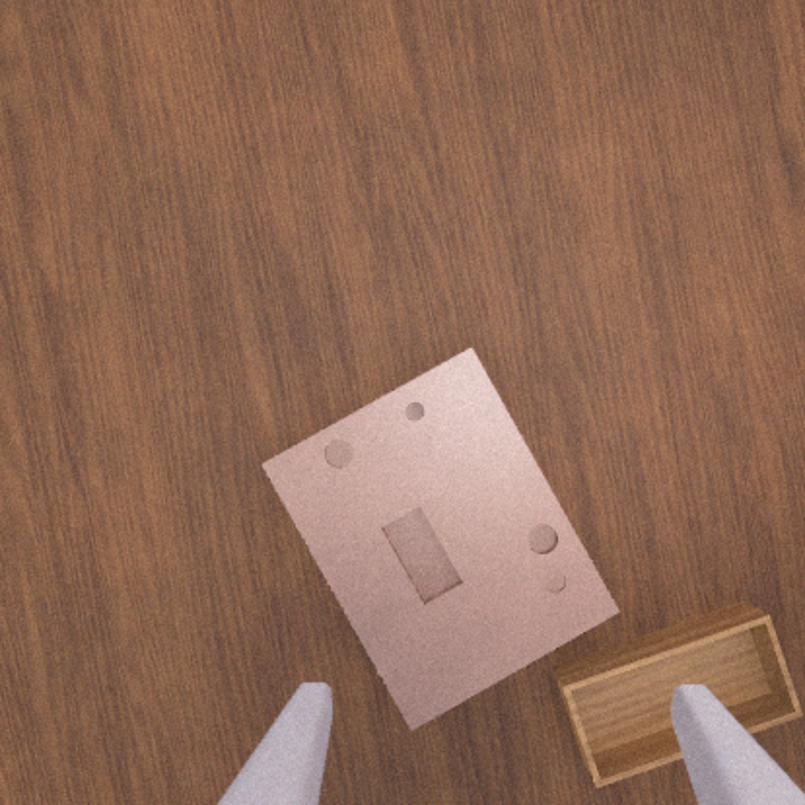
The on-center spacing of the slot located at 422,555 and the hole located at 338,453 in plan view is 6 centimeters.
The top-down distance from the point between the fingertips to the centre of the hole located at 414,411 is 5 centimeters.
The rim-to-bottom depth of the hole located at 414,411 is 1 centimeter.
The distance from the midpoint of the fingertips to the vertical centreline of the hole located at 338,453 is 6 centimeters.
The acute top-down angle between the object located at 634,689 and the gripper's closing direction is 19 degrees.
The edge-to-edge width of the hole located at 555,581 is 1 centimeter.
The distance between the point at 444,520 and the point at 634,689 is 13 centimeters.
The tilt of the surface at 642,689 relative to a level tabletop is 0 degrees.
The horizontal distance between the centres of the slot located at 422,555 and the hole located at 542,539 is 6 centimeters.
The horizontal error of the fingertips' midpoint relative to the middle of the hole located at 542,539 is 5 centimeters.
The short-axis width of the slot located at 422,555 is 2 centimeters.
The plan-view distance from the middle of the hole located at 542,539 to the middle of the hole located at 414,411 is 9 centimeters.
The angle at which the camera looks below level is 89 degrees.
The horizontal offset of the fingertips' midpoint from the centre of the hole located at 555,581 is 6 centimeters.
